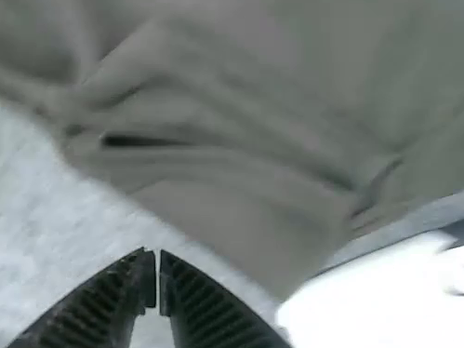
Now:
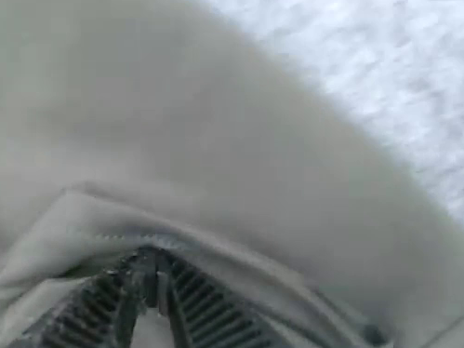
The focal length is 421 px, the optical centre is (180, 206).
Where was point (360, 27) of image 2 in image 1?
out of view
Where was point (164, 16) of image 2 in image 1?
out of view
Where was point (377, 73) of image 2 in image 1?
out of view
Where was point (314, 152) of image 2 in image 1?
out of view
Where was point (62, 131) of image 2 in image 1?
out of view
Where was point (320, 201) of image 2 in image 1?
out of view
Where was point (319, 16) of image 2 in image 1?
out of view
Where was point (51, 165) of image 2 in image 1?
out of view
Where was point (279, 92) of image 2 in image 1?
out of view
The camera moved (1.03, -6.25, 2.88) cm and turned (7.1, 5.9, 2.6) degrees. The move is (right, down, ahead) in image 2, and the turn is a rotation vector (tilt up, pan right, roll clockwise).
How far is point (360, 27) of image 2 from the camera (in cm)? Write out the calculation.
Match in image 1: out of view, so can't triangulate
Depth by eye: about 11.7 cm
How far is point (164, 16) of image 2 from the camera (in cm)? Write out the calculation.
Match in image 1: out of view, so can't triangulate
Depth by eye: about 11.2 cm
